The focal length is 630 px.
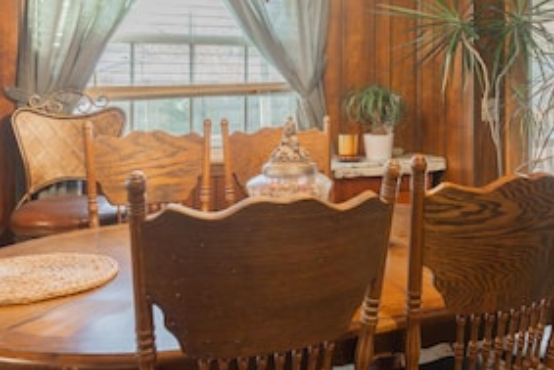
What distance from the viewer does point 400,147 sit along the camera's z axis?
3872 millimetres

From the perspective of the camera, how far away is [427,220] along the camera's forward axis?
1185mm

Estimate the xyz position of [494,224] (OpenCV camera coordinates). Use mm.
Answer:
(427, 77, 1198)

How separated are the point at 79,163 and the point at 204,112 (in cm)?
76

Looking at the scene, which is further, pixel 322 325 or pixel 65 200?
pixel 65 200

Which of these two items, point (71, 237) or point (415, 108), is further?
point (415, 108)

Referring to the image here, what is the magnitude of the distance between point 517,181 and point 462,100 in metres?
2.40

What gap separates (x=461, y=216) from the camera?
1.18 metres

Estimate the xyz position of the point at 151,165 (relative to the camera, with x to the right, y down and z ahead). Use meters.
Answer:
(-0.44, -0.08, 2.40)

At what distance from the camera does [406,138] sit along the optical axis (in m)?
3.89

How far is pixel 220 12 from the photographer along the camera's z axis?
363cm

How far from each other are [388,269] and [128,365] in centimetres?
75

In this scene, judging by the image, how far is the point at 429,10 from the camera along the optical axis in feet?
11.9

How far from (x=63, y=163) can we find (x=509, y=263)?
97.5 inches

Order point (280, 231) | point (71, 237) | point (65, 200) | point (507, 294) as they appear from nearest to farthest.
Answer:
point (280, 231) < point (507, 294) < point (71, 237) < point (65, 200)

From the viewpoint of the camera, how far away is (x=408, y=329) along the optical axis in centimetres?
129

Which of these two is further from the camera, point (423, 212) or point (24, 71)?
point (24, 71)

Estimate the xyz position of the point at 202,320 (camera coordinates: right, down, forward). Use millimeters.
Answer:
(-116, 221, 1095)

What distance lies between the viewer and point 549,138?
336 cm

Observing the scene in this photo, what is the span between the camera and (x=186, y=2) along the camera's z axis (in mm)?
3583

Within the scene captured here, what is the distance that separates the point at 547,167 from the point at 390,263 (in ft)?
7.81

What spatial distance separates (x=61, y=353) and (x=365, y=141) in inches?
104

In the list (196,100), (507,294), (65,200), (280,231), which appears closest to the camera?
(280,231)
